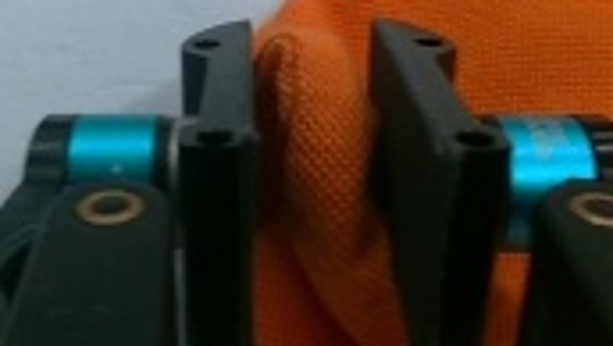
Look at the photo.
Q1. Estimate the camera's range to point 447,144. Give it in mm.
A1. 77

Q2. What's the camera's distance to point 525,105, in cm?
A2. 10.9

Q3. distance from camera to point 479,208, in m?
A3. 0.078

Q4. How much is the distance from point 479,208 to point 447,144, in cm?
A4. 0.7

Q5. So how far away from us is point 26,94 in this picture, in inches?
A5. 4.4

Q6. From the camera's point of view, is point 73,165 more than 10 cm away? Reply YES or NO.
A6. NO

